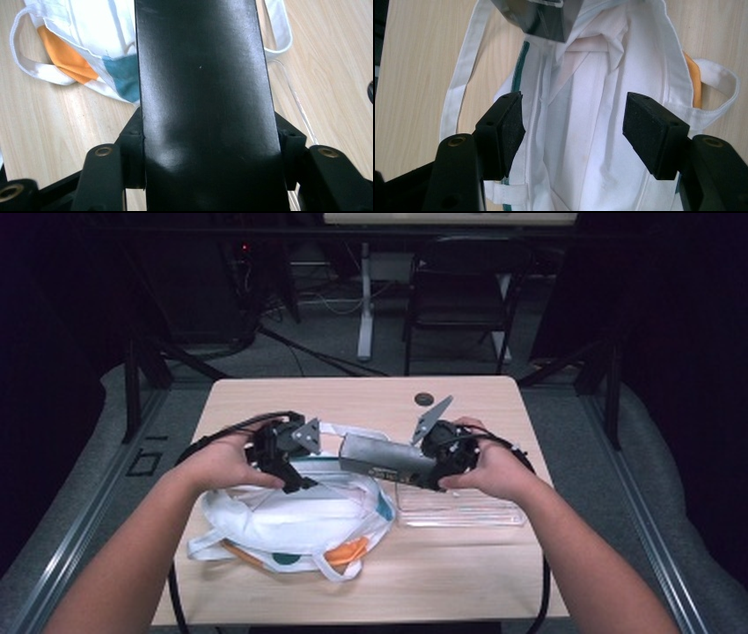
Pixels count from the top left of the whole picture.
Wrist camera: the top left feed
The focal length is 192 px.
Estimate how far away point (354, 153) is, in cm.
26.7
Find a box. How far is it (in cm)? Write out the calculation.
Location: (204, 106)
Edges: (143, 109), (272, 101)
Size in pixels = √((272 − 143)² + (109 − 101)²) = 129 px
Real size ≈ 5.2 cm
Distance = focal length × real size ÷ size in pixels = 192 × 5.2 ÷ 129 = 7.7 cm
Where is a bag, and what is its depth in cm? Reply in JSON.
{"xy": [88, 40], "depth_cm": 22.5}
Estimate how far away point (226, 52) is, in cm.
8.0
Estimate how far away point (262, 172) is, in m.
0.071
